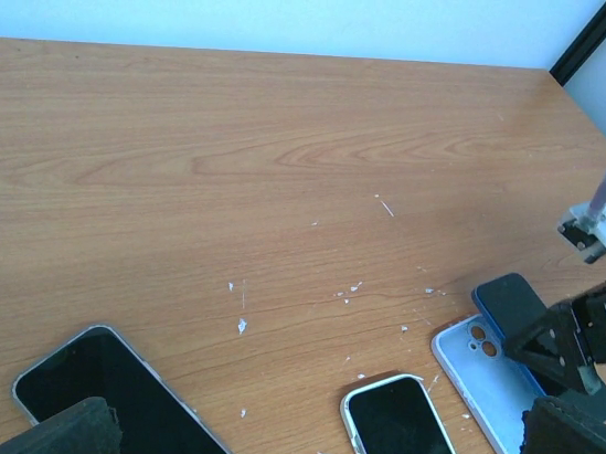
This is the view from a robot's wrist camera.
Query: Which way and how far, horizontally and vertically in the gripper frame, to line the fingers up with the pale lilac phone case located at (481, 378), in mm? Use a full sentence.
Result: To line the gripper up with the pale lilac phone case located at (481, 378) in its own frame, it should move 149 millimetres right and 186 millimetres down.
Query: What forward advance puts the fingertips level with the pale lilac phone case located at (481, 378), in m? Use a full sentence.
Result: Depth-wise, along the approach, the pale lilac phone case located at (481, 378) lies in front of the fingers by 0.244 metres.
